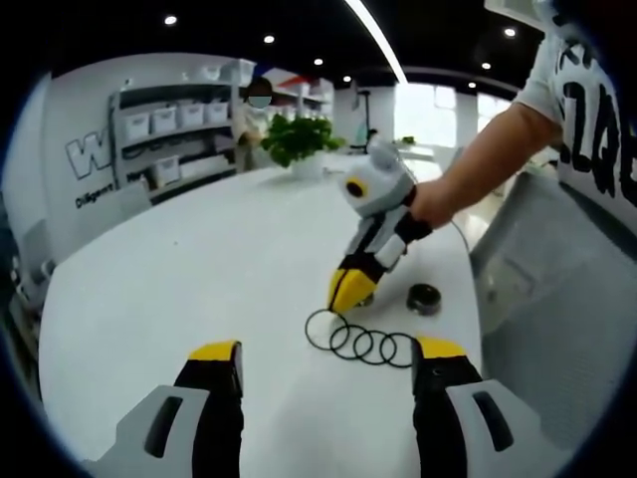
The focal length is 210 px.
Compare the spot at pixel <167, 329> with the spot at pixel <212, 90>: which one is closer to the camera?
The spot at pixel <167, 329>.

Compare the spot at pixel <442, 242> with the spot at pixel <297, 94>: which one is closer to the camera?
The spot at pixel <442, 242>.

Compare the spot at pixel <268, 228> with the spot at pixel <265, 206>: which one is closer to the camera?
The spot at pixel <268, 228>.

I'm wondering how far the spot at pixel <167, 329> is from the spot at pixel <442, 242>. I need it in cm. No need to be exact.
Approximately 48 centimeters.

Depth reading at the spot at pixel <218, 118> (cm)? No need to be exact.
Approximately 181 centimeters.

